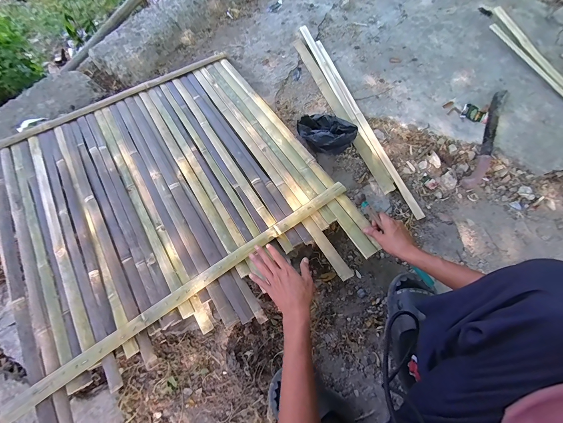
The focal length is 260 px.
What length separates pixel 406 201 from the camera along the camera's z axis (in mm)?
805

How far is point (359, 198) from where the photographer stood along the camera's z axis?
664 mm

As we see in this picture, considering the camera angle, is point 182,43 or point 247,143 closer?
point 247,143

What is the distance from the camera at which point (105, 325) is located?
62.4 centimetres

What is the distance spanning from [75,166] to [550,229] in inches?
59.12

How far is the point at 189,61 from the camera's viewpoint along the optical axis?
1147 millimetres

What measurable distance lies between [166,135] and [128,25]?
0.66m

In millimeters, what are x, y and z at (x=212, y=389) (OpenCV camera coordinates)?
(-174, 453, 648)

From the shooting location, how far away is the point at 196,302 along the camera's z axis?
64.1cm

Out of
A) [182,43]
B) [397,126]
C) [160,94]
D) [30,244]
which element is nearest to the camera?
[30,244]

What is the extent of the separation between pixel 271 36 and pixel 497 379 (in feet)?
4.41

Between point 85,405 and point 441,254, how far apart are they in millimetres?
1019

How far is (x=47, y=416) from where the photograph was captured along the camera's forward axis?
55.0cm

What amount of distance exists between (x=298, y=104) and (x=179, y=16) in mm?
688

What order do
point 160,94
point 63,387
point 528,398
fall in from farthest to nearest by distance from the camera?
point 160,94 → point 63,387 → point 528,398

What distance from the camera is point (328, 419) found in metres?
0.64

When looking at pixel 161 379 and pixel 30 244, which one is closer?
pixel 161 379

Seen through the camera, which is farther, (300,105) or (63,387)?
(300,105)

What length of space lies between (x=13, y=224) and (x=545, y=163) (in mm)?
1630

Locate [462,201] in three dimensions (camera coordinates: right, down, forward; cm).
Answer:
(57.4, -3.1, 80.8)

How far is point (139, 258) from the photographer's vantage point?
2.266ft

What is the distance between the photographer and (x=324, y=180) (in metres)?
0.76

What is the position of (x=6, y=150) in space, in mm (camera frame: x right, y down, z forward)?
(-954, -213, 886)
